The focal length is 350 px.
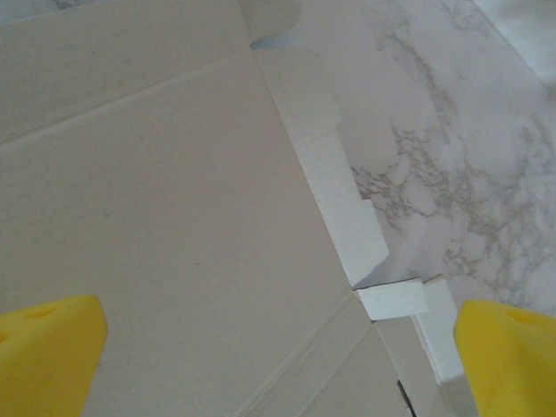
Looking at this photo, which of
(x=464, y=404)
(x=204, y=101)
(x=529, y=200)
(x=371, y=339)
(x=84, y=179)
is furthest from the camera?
(x=529, y=200)

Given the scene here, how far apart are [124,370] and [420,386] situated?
0.637ft

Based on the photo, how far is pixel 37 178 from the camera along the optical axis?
0.342 feet

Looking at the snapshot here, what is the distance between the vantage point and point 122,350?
0.119 m

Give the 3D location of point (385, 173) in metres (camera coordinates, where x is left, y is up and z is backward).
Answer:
(-0.063, 0.021, -0.206)

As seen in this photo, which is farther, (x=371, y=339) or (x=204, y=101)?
(x=371, y=339)

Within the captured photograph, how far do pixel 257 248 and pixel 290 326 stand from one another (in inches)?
1.66

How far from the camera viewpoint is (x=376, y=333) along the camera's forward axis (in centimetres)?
20.2

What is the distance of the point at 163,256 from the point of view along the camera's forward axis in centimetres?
12.7

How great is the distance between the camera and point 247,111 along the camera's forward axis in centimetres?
14.8

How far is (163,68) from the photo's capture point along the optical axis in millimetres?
127

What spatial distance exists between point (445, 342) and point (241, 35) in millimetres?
239

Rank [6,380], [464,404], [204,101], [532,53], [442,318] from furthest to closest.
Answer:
[532,53]
[464,404]
[442,318]
[204,101]
[6,380]

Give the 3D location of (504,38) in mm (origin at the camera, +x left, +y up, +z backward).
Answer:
(-200, 150, -306)

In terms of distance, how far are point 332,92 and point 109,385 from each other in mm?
159

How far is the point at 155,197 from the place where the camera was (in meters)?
0.125

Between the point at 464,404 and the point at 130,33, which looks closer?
the point at 130,33

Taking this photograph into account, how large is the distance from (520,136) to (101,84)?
0.360 m

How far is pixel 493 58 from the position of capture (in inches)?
11.51

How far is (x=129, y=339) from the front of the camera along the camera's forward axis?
0.395ft

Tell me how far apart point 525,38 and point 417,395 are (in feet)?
1.010

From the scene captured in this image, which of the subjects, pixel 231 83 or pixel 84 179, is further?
pixel 231 83

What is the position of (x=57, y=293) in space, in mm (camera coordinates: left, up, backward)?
(69, -26, -108)
